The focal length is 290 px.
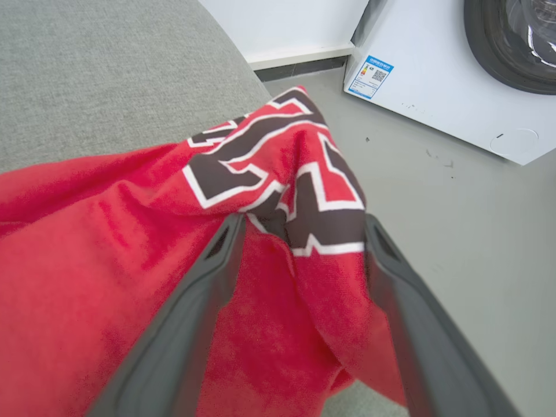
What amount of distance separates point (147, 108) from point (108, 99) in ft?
0.069

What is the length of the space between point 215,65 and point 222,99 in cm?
3.2

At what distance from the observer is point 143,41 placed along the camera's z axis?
0.195 m

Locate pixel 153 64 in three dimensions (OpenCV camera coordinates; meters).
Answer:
(-0.081, -0.094, 0.186)

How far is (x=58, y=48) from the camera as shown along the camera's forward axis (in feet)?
0.566

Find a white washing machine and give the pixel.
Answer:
(449,76)

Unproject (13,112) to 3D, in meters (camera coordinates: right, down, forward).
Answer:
(-0.133, -0.048, 0.145)

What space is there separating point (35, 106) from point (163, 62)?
7.7cm

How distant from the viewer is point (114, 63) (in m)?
0.178

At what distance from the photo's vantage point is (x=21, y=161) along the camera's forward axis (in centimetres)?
13.4

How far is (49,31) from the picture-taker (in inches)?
7.02

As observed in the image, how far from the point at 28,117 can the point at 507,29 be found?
665 millimetres

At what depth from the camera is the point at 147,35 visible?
19.9cm

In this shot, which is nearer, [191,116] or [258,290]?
[258,290]

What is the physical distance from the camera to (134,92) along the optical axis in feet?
0.560

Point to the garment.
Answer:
[72, 260]

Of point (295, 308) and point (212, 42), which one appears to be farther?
point (212, 42)

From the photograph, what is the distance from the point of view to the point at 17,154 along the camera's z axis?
0.135 meters

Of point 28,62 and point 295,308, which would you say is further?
point 28,62

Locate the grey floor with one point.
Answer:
[506,260]
